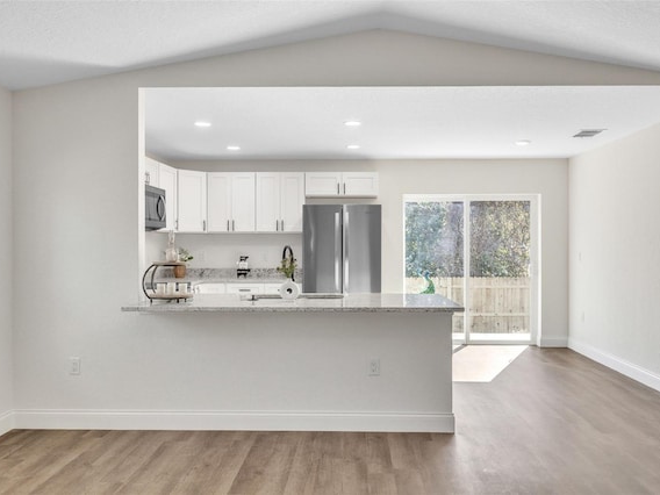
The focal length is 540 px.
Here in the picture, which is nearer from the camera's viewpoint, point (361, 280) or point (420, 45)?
point (420, 45)

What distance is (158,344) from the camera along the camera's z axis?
3707 millimetres

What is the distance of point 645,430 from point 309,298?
250 centimetres

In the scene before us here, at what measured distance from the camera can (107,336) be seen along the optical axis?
3.71 m

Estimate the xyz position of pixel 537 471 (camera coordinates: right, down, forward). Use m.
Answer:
(1.14, 1.23, 2.95)

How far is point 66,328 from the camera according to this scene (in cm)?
372

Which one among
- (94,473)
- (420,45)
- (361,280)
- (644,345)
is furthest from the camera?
(361,280)

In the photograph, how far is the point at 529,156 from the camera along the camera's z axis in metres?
6.49

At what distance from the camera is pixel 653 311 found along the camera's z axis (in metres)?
4.74

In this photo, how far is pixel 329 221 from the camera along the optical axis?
6.09 m

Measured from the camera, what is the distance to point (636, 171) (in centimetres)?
506

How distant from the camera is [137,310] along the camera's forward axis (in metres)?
3.50

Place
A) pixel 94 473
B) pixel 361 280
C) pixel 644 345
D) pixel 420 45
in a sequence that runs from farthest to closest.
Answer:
pixel 361 280, pixel 644 345, pixel 420 45, pixel 94 473

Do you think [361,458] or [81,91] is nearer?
[361,458]

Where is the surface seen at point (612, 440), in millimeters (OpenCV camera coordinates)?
(1804, 1233, 3399)

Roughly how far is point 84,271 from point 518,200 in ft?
17.1

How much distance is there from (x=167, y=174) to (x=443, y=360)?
3.72 m

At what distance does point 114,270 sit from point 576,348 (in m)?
5.28

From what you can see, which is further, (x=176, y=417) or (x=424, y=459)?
(x=176, y=417)

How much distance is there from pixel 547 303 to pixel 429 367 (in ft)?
12.1

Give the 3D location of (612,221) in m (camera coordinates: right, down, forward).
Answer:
(2.93, -0.27, 5.52)

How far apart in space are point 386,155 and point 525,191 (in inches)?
73.9

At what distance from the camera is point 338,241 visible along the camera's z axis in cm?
608
